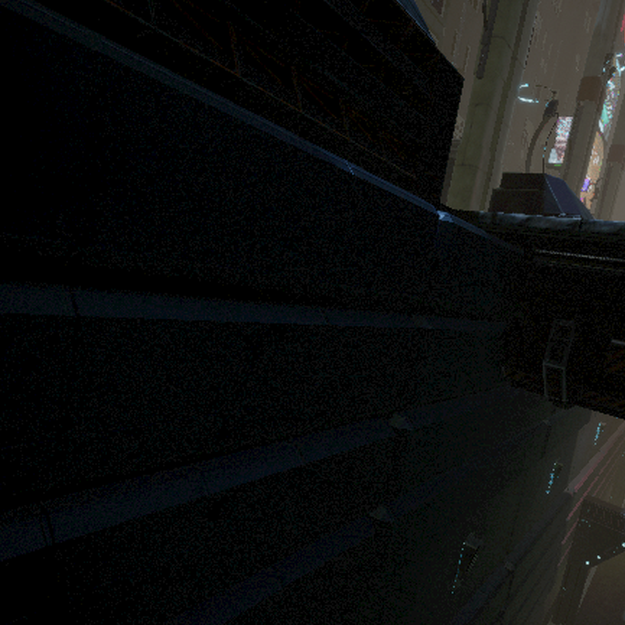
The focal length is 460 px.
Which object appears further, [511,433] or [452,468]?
[511,433]

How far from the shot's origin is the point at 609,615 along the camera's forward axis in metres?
16.3

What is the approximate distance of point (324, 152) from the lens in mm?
2747

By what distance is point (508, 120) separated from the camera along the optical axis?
573 inches

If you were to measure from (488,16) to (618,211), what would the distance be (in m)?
63.7

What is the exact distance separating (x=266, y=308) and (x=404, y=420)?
2.14m

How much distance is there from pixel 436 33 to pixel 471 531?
20.2 metres

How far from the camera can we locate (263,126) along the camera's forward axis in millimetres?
2371

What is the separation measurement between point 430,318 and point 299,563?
7.59 ft

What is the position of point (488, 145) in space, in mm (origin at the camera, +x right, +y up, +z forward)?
(5413, 5028, 13841)

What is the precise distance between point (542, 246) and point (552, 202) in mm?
4079

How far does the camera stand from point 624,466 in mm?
24047

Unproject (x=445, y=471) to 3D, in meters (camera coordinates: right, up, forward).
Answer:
(1.51, -1.80, 4.95)

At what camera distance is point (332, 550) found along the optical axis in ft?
11.8

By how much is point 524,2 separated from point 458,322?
1418 centimetres

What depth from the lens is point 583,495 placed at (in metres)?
15.4

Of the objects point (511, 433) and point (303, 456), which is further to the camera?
point (511, 433)

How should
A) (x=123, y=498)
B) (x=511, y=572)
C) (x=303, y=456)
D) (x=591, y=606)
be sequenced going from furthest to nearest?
(x=591, y=606), (x=511, y=572), (x=303, y=456), (x=123, y=498)

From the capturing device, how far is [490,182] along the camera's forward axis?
14319 millimetres

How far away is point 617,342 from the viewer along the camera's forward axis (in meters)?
4.57

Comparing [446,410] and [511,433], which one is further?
[511,433]

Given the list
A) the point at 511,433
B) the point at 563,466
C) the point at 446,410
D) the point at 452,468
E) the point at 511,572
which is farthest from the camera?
the point at 563,466

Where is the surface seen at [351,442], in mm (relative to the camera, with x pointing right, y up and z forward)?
(317, -1016, 3499)
